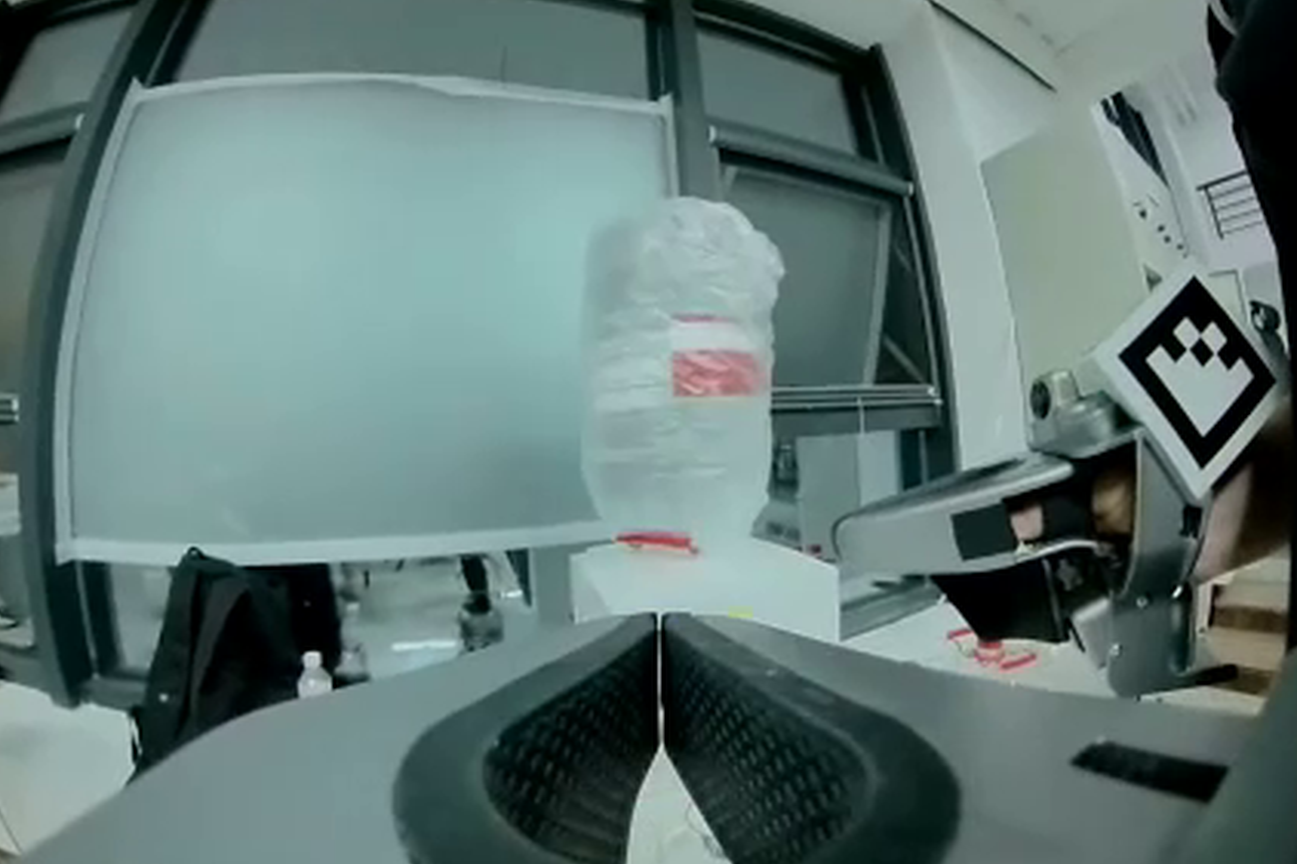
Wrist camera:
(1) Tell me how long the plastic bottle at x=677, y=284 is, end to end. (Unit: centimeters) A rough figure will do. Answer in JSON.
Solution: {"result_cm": 46}
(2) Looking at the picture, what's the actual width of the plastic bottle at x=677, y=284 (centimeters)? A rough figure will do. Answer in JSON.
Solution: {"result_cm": 26}
